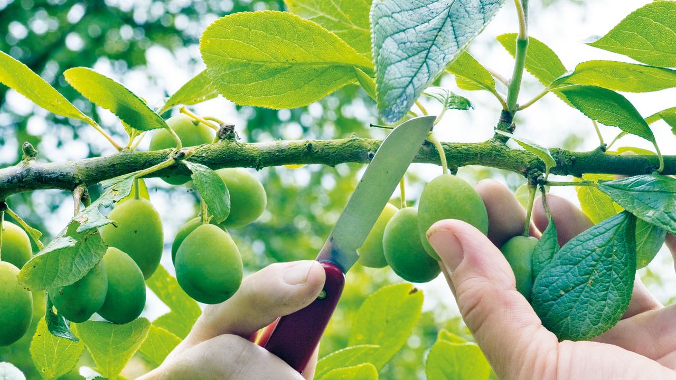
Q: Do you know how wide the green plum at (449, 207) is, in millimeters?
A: Just about 29 millimeters.
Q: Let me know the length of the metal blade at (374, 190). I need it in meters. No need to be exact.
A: Around 0.08 meters, longest side.
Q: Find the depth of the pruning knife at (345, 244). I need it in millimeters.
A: Depth: 411 millimeters.
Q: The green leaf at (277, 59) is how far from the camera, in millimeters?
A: 394 millimeters.
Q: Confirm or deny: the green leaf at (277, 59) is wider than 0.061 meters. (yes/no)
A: No.
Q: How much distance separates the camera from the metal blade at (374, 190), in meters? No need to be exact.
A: The metal blade at (374, 190) sits about 0.39 meters away.
